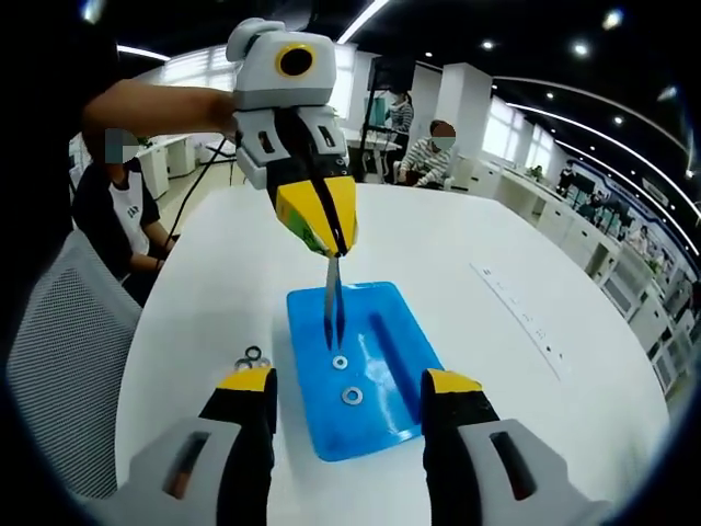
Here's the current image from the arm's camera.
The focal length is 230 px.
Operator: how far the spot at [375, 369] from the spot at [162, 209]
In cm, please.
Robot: 306.7cm.
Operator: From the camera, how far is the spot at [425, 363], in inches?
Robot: 7.9in.
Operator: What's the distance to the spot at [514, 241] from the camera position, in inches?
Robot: 22.6in.
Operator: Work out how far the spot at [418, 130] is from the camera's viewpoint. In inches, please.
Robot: 148.5in.
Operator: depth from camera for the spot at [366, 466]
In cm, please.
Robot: 14.6cm.
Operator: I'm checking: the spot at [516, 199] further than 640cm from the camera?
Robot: No.
